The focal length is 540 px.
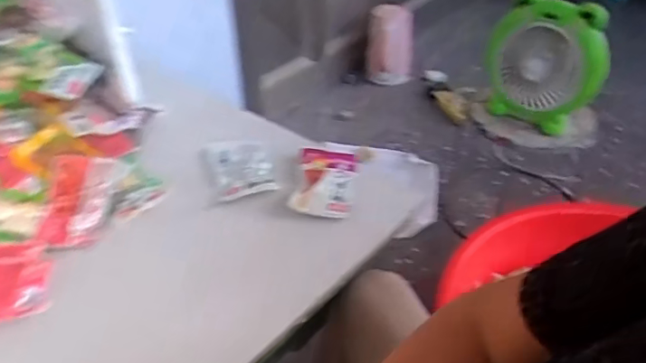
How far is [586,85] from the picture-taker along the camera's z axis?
1.134m

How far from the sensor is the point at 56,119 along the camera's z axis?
75.6 centimetres

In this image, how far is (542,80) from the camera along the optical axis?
1.187m

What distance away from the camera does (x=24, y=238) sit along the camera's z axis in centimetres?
63.5

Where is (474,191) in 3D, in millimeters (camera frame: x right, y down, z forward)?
(412, 28, 1479)

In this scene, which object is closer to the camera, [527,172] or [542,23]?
[542,23]

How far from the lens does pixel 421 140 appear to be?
1.628 meters

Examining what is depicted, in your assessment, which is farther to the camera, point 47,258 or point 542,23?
point 542,23

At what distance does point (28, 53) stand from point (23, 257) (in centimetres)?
34.2

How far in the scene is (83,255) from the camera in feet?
2.046

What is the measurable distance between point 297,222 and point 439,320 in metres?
0.317

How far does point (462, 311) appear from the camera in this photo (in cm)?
38.2

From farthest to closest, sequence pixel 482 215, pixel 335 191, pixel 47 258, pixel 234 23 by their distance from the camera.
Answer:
pixel 234 23
pixel 482 215
pixel 335 191
pixel 47 258

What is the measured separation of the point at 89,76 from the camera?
31.63 inches

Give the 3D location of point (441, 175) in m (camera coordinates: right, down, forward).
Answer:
(0.337, -0.017, 1.538)

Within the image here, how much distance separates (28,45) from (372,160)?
97.9 centimetres

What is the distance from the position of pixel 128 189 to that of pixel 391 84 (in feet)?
4.572

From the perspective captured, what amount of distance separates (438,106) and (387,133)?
0.275m

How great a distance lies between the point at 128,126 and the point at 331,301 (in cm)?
40.0

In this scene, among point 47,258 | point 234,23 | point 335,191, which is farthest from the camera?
point 234,23

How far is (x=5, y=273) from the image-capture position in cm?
58.8

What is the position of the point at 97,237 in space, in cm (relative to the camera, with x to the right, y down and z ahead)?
(-26.6, 6.6, 64.2)
